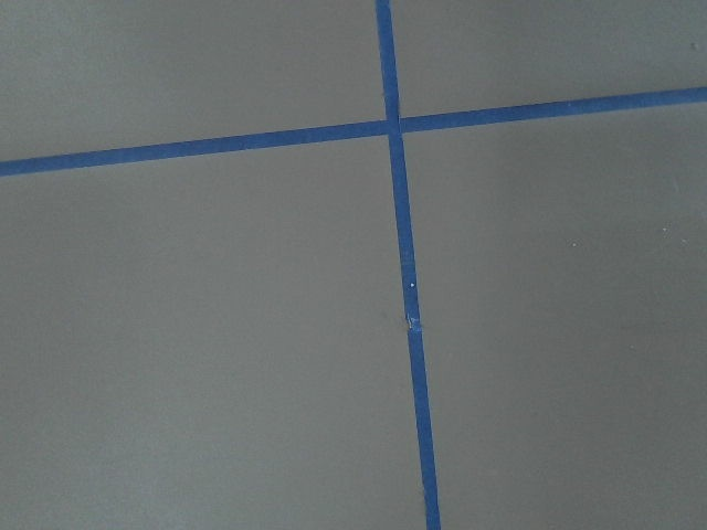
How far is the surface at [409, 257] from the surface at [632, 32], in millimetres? About 214 millimetres, straight-line.
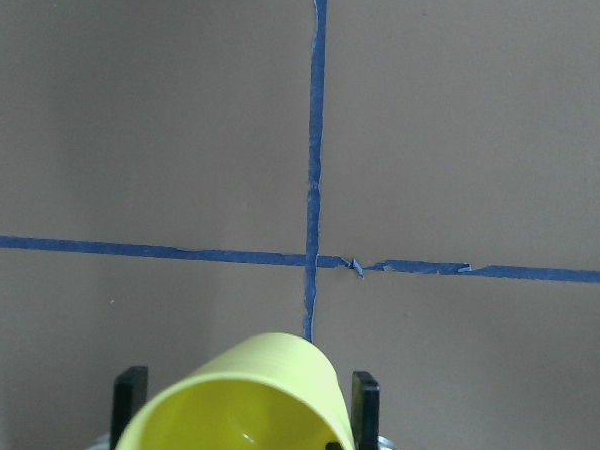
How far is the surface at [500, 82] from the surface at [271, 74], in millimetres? About 166 millimetres, straight-line.
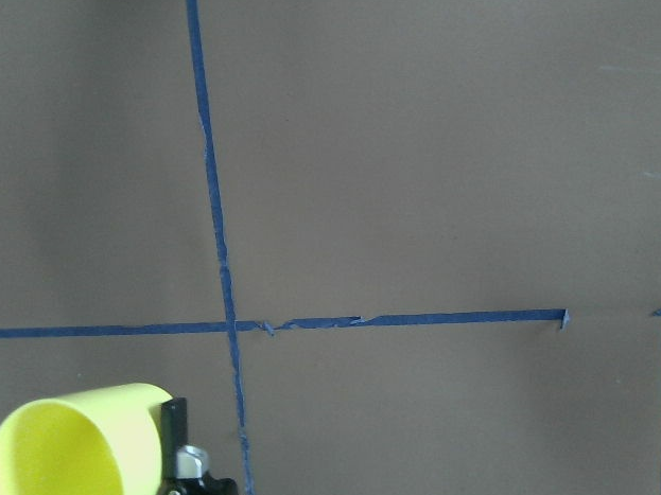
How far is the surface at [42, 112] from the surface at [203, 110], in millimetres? About 154 millimetres, straight-line.
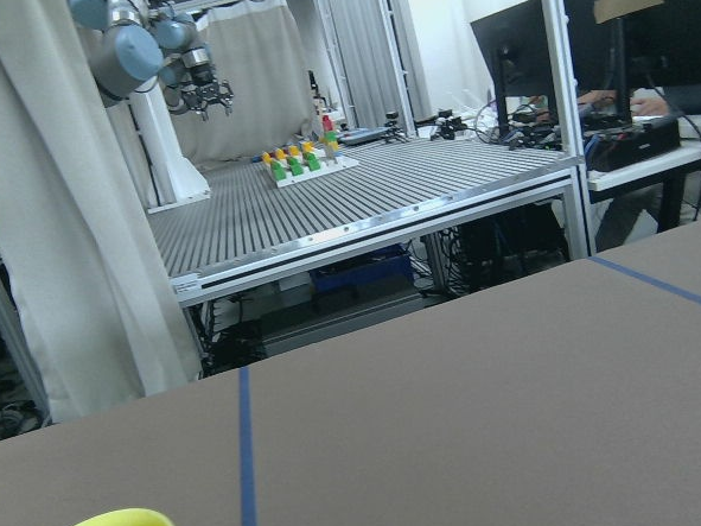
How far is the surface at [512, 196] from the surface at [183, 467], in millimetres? About 982 millimetres, straight-line.
